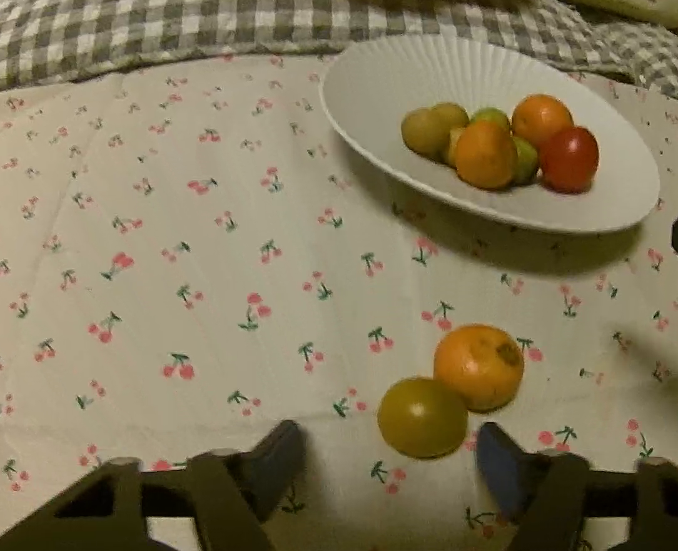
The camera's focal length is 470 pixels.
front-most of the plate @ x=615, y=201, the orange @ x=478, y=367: orange
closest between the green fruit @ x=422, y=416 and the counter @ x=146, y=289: green fruit
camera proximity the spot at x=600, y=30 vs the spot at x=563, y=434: spot at x=563, y=434
